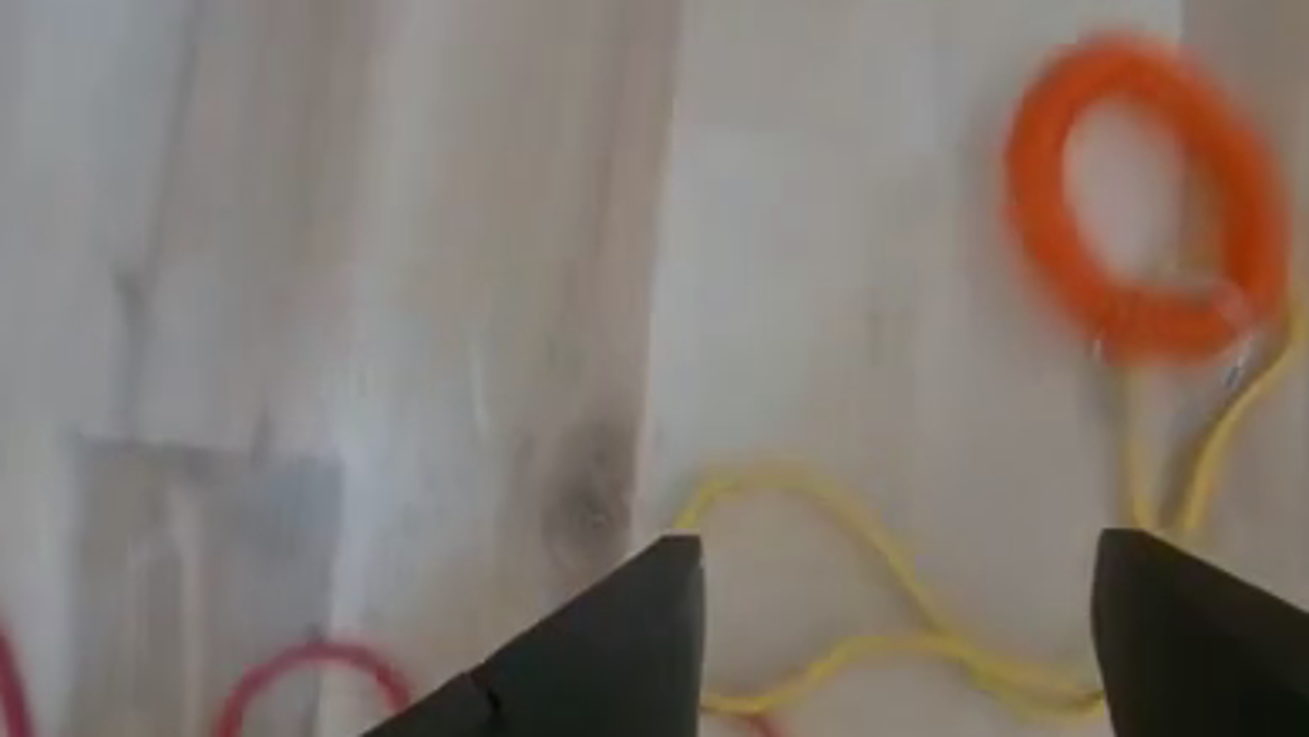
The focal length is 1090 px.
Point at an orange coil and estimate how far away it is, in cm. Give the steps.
Position in the image: (1149, 324)
Edge pixels: (1055, 65), (1238, 339)
Span in pixels = √((1238 - 1055)² + (339 - 65)²) = 329 px
Real span ≈ 5.5 cm
Depth = focal length × real span / span in pixels = 1090 × 5.5 / 329 = 18.2 cm
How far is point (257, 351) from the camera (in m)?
0.17
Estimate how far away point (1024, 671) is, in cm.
17.5
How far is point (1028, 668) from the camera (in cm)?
17.5
